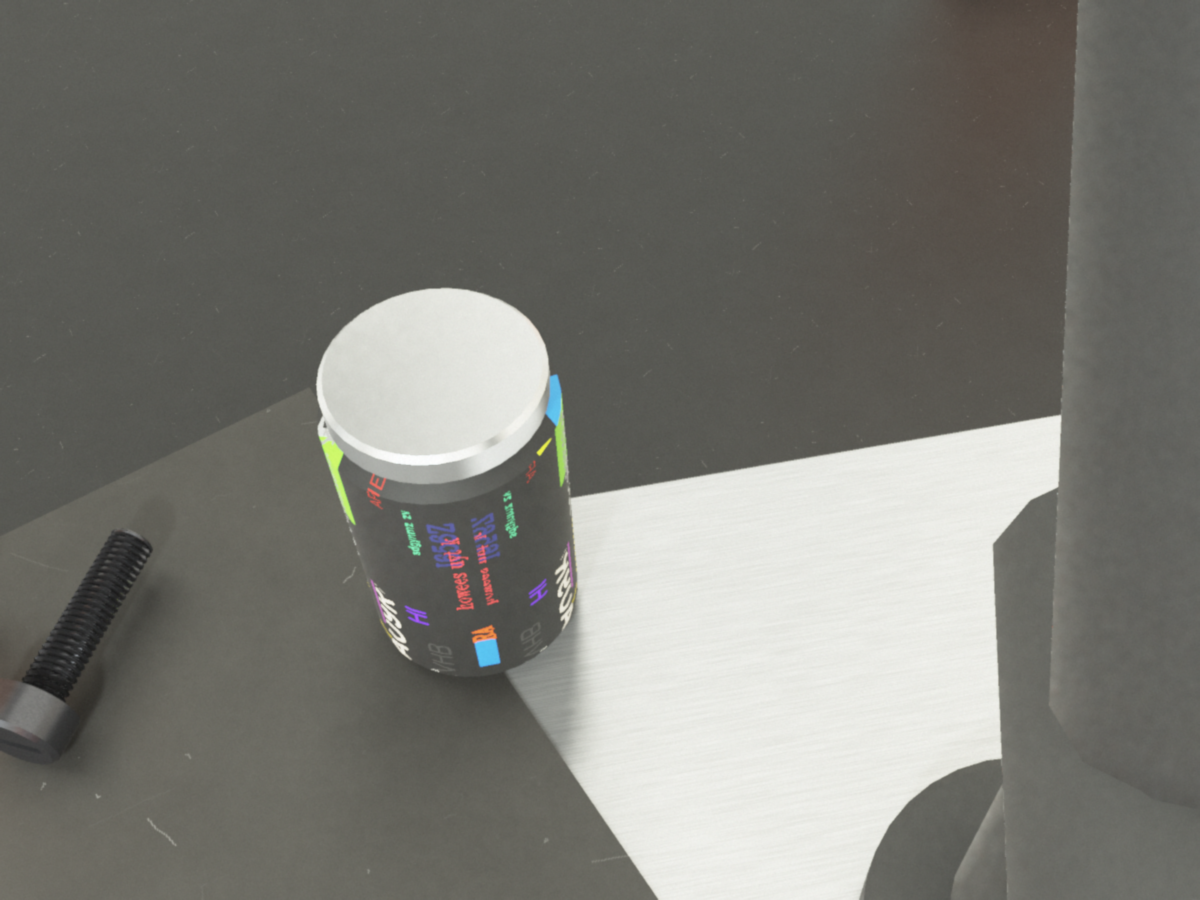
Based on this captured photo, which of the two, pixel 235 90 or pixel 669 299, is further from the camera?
pixel 235 90

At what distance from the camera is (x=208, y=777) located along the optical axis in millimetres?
532

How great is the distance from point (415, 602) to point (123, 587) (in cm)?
14.6

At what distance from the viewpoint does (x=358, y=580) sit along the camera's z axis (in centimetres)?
58.7

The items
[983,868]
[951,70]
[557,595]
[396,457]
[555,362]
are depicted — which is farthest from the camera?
[951,70]

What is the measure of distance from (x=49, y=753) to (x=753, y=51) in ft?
6.75

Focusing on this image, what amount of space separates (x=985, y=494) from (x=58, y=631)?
1.348 ft

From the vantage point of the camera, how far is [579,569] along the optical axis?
58.8 centimetres

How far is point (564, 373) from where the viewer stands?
1.89 metres

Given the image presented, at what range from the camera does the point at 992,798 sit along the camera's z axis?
1.577 ft

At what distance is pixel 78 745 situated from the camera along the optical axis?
0.54 m

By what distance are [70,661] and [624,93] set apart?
1892 mm

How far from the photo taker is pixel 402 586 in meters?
0.50

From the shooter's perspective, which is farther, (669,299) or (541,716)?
(669,299)

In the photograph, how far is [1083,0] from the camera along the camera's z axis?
16.6 cm

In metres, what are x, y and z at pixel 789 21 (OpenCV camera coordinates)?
(0.345, -0.779, 2.386)

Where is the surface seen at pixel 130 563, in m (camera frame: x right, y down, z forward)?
(-0.203, 0.049, 0.568)

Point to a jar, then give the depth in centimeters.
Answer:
[453, 477], 44.4 centimeters
